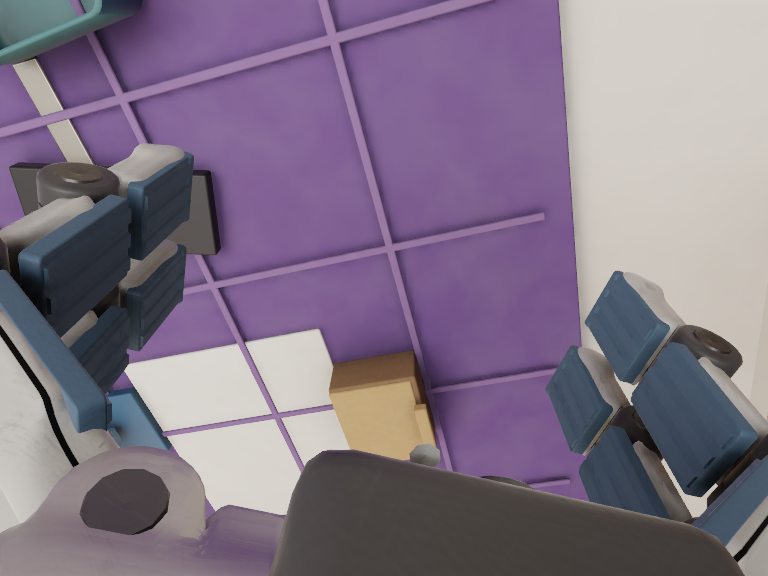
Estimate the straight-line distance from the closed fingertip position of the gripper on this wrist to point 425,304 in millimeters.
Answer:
242

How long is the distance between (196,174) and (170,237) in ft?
0.172

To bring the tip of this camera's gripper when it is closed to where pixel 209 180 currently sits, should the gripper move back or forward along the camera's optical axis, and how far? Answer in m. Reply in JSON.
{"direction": "forward", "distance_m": 0.188}

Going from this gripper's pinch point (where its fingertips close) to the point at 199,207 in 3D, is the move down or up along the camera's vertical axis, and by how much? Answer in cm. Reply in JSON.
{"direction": "up", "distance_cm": 5.4}

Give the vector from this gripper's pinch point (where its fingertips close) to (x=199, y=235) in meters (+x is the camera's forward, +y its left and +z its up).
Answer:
(0.203, 0.132, 0.036)

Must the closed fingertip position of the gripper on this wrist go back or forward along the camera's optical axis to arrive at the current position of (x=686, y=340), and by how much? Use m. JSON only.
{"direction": "back", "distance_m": 0.034}

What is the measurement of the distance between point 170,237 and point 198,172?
0.053m

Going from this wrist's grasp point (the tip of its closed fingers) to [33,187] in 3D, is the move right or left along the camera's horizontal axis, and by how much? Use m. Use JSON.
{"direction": "left", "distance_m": 0.237}

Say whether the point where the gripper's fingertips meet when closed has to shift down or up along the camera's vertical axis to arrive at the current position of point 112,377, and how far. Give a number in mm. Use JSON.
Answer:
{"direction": "down", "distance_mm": 22}

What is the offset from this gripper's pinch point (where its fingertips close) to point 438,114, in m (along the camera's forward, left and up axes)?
(0.168, -0.033, 0.109)

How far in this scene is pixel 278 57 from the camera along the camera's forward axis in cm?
29.9

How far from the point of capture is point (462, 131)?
0.322 m

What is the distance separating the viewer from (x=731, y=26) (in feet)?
0.975

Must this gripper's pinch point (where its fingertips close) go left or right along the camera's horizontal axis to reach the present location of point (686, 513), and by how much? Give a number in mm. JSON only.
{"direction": "right", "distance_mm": 65}

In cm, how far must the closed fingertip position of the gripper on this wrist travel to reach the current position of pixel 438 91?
20.3

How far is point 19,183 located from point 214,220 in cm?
12.7

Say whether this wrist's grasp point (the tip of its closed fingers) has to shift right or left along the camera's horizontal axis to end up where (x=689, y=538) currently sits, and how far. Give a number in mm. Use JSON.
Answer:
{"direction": "right", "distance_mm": 19}

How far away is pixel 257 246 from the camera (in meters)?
0.370

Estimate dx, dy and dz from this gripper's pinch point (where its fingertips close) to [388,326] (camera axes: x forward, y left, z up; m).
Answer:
(0.252, -0.002, -0.032)

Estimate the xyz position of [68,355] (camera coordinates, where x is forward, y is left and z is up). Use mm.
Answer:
(64, 40, -9)
